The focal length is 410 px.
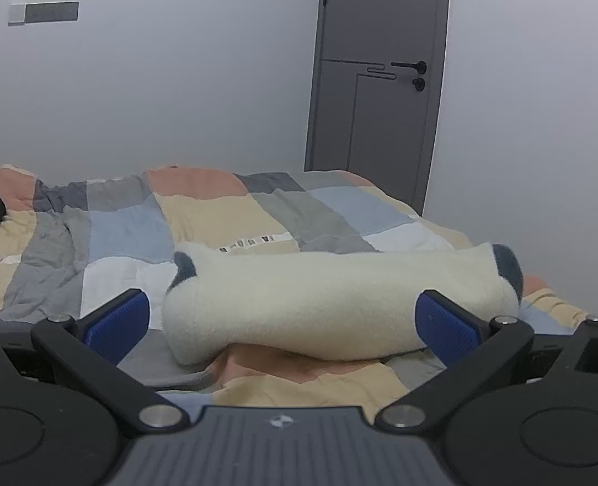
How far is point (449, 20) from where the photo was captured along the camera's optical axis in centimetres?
130.0

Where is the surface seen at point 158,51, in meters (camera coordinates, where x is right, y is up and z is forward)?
(-0.691, 0.930, 1.780)

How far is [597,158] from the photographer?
36.37 inches

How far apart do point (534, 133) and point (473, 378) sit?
129.5 cm

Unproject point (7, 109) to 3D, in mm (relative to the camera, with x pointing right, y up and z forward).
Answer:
(-1388, 599, 1527)

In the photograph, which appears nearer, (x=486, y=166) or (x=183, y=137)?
(x=486, y=166)

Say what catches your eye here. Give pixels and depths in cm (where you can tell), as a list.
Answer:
- cream fleece garment [340, 298]
- grey door [384, 39]: 161.7 cm
- patchwork quilt [202, 221]: 82.4 cm

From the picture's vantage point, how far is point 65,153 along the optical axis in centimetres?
175.5

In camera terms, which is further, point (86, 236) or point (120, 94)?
point (120, 94)

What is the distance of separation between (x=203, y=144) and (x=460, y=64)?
134.5cm

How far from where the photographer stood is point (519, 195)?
1.199 m

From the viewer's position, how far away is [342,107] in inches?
77.51

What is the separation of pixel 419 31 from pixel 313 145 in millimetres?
970

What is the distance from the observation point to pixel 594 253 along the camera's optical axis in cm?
96.9

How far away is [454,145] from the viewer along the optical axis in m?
1.415

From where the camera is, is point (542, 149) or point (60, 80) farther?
point (60, 80)

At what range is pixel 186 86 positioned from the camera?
1.921 meters

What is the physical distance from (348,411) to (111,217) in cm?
87.5
